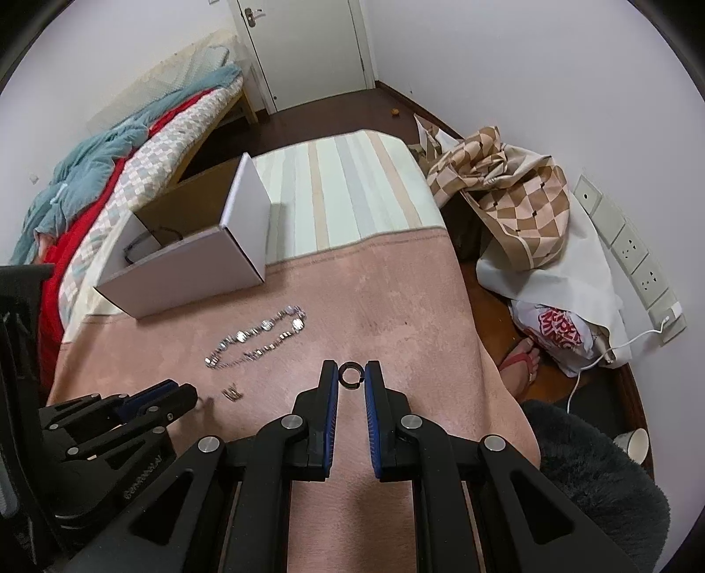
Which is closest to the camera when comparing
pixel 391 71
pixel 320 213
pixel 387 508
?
pixel 387 508

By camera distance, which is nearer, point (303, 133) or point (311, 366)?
point (311, 366)

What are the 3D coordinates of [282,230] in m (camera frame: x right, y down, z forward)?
(-0.069, -0.070, 0.265)

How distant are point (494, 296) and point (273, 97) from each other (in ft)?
7.39

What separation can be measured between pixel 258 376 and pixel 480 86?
110.6 centimetres

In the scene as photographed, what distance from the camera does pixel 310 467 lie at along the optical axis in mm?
62

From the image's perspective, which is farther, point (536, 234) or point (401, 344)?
point (536, 234)

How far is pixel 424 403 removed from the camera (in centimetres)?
15.7

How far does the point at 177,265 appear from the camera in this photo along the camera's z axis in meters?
0.19

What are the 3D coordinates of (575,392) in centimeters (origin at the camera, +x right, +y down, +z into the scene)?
(50.5, 20.9, 42.6)

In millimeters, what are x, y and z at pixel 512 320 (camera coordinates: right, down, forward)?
(416, 53, 607)

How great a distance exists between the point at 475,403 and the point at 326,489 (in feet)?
0.35

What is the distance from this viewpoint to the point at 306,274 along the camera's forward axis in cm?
22.8

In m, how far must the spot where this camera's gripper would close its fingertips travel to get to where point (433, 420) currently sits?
0.07

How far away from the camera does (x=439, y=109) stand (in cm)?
108.0

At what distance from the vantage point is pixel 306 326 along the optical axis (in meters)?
0.20

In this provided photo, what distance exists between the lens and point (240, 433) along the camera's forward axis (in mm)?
164

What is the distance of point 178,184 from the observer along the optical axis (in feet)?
0.80

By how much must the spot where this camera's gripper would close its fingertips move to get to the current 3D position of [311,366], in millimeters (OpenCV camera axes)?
(-28, 10, 54)

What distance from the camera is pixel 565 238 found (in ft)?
1.61

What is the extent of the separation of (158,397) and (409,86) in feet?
6.14

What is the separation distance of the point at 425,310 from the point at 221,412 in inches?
6.68

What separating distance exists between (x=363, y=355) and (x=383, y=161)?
23.2cm

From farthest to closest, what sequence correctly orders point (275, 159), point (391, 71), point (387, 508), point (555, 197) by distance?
point (391, 71)
point (555, 197)
point (275, 159)
point (387, 508)

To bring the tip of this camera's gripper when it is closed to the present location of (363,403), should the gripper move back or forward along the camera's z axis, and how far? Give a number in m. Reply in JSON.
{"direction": "forward", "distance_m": 0.035}

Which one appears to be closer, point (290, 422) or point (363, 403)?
point (290, 422)

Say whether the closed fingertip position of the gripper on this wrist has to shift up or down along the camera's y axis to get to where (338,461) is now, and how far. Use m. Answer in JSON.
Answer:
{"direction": "down", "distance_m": 0.063}
